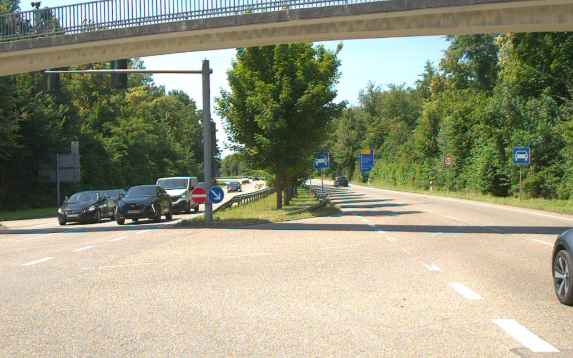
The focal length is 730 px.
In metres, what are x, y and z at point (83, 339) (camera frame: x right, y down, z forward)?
(-2.05, 1.54, 7.33)

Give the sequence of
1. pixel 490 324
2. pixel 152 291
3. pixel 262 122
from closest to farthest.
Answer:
pixel 490 324 → pixel 152 291 → pixel 262 122

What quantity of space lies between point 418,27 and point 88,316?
15.6 m

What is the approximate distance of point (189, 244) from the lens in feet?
59.9

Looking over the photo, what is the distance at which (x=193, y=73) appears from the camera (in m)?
26.7

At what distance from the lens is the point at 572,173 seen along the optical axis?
37.3m

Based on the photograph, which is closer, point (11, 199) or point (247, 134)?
point (247, 134)

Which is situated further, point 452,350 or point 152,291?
point 152,291

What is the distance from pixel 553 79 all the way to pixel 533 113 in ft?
7.38

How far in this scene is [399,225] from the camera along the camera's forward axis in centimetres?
2456

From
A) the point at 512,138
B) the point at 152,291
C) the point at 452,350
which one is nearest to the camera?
the point at 452,350

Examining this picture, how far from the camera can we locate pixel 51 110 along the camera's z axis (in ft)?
178

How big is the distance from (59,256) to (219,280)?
236 inches

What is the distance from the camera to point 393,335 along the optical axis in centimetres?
753

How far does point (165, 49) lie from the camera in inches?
959

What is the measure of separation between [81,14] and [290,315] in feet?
60.8

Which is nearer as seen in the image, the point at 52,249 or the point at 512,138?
the point at 52,249

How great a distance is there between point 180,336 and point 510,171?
41640 millimetres

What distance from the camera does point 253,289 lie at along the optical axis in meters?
10.6

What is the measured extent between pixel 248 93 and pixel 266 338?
26697 mm

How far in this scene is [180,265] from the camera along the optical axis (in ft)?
44.5

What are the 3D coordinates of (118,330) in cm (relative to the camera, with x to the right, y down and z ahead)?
(-178, 152, 767)

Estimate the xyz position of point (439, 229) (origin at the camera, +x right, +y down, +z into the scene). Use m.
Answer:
(4.77, 1.48, 23.12)
